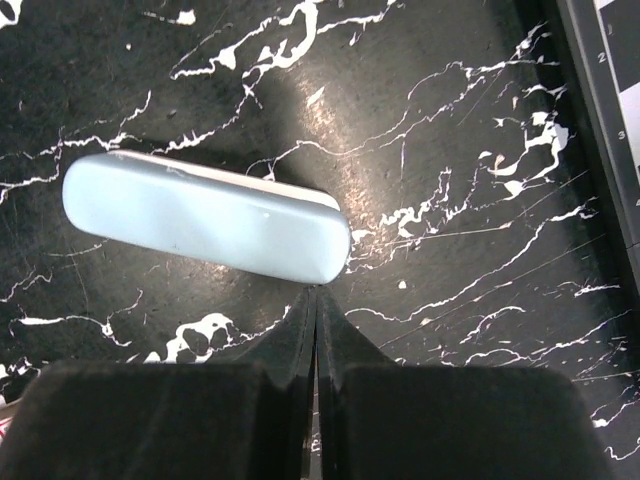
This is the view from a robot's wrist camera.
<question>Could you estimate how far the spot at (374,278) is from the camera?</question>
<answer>Roughly 202 millimeters from the viewpoint.</answer>
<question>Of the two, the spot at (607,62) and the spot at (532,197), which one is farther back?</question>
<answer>It would be the spot at (532,197).</answer>
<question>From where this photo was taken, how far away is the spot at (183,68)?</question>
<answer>Looks like 161 millimeters.</answer>
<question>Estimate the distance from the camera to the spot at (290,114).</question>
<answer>Close to 172 millimeters.</answer>
